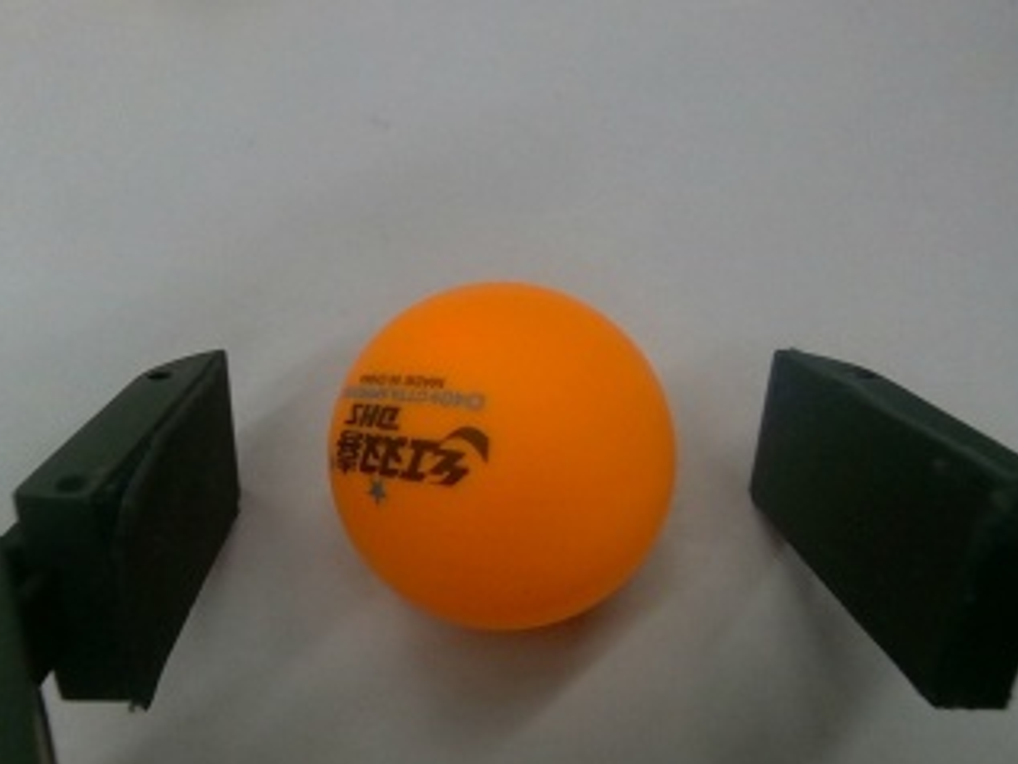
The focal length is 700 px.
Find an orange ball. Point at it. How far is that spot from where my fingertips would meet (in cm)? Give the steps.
Where the fingertips would meet: pixel (486, 397), depth ≈ 11.2 cm
Orange ball: pixel (502, 431), depth ≈ 6.5 cm
Forward = object depth - fingertip depth = 6.5 - 11.2 = -4.7 cm
Right of the fingertips ≈ -0.3 cm
Down from the fingertips ≈ 0.2 cm
Total distance = sqrt(forward^2 + right^2 + down^2) = sqrt((-4.7)^2 + (-0.3)^2 + 0.2^2) = 4.7 cm
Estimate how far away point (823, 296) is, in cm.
11.7
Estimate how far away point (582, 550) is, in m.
0.068
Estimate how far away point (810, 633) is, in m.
0.093
